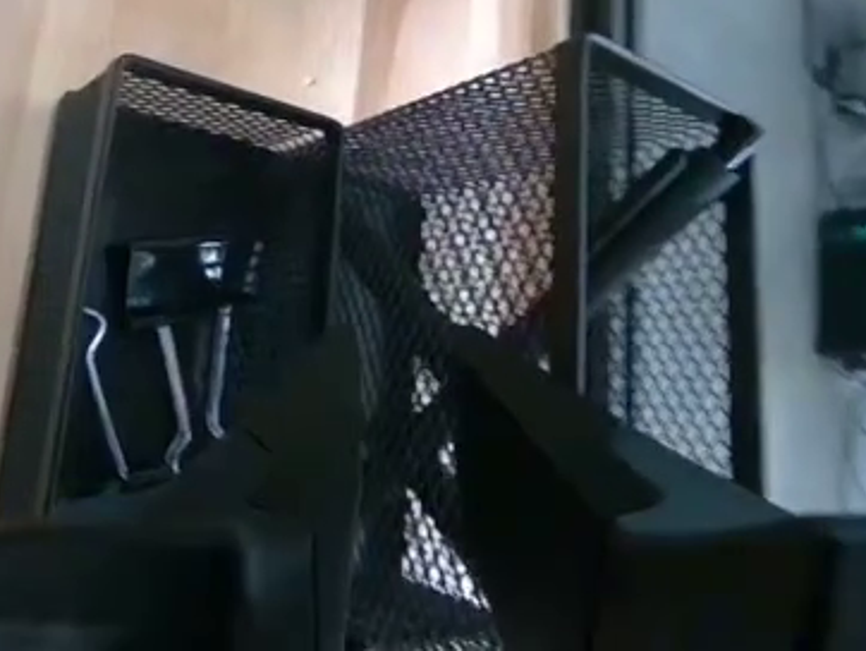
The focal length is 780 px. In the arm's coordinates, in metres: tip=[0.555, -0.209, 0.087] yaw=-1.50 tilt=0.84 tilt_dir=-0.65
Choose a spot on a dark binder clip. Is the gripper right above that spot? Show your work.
Dark binder clip: pixel (171, 281)
Where the gripper would land: (179, 372)
Gap right in the picture: about -0.005 m
Gap up in the picture: about 0.019 m
Picture right, in the arm's axes = (cos(yaw), sin(yaw)) = (cos(-1.50), sin(-1.50)) = (0.071, -0.997)
Picture up, in the arm's axes = (-sin(yaw), cos(yaw)) = (0.997, 0.071)
Move = gap right * picture right + gap up * picture up = -0.005 * (0.071, -0.997) + 0.019 * (0.997, 0.071) = (0.019, 0.006) m
Goal = tip + move = (0.555, -0.209) + (0.019, 0.006) = (0.574, -0.203) m
Length of the move = sqrt(0.019^2 + 0.006^2) = 0.01992 m
Lined up (within 0.02 m)? 0.01992 < 0.02, so yes
